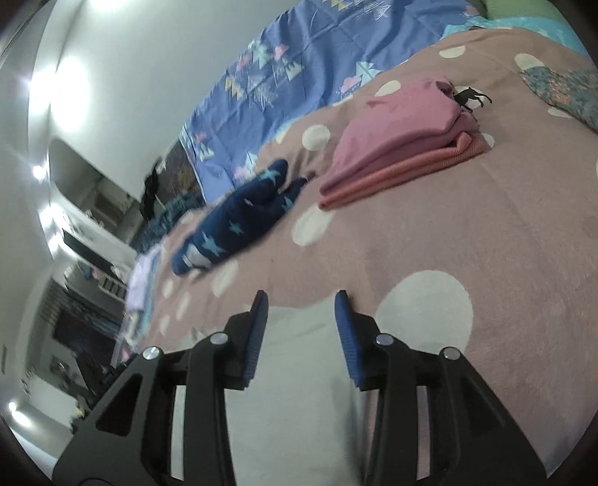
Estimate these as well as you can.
### Which sits in front relative to the camera, the spot at (229, 147) or the spot at (282, 348)?
The spot at (282, 348)

### Which sits in front relative to the camera, the spot at (222, 385) or the spot at (271, 211)?
The spot at (222, 385)

### Which sits in front relative to the camera, the spot at (327, 353) or the spot at (279, 273)?
The spot at (327, 353)

### What distance is the spot at (200, 153) from the camera at?
Roughly 103.8 cm

### Estimate how far the spot at (222, 385) lies from the spot at (229, 147) in the physical scene.
Roughly 107.0 cm

### Tell me how far it is between the spot at (200, 153) and the spot at (327, 353).
Roughly 114.7 cm

